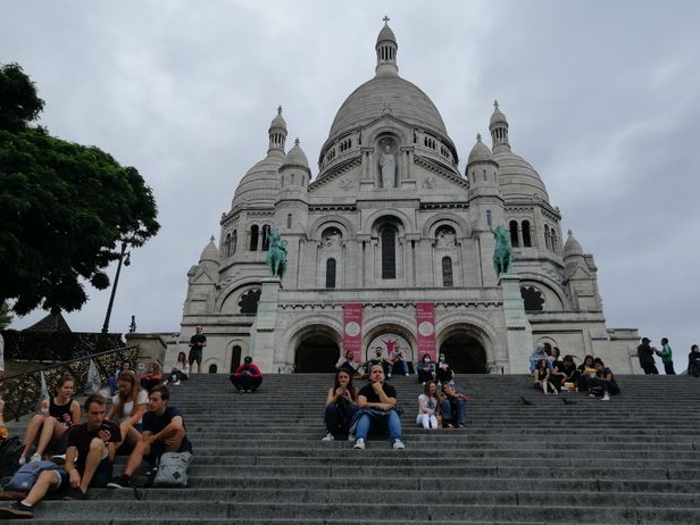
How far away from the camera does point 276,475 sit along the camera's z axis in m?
7.00

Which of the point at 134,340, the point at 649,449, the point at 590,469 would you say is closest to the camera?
the point at 590,469

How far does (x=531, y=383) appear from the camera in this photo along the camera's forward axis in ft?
51.4

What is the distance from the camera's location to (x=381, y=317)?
25629 mm

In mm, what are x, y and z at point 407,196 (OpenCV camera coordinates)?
(3232, -3731, 32254)

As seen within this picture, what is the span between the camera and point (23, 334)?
68.2ft

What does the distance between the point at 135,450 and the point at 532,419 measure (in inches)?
280

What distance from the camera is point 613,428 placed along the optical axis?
9.60 m

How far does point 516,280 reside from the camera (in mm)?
25999

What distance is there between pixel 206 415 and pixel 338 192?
79.4 ft

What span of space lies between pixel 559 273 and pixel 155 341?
27.5 meters

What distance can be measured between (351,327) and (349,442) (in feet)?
56.6

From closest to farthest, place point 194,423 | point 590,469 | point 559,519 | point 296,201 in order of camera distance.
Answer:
1. point 559,519
2. point 590,469
3. point 194,423
4. point 296,201

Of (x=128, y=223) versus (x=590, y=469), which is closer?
(x=590, y=469)

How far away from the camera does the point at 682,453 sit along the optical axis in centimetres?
782

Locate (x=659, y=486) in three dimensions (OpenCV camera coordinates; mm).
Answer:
(3471, 2514, 6334)

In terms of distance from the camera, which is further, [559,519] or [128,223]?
[128,223]

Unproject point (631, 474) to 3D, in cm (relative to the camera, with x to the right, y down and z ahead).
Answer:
(338, 255, 680)

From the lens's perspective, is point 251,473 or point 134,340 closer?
point 251,473

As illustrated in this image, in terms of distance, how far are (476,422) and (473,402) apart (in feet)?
6.82

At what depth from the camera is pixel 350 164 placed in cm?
3539

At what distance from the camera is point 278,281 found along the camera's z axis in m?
26.7

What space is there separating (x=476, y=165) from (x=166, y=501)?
30.1 metres
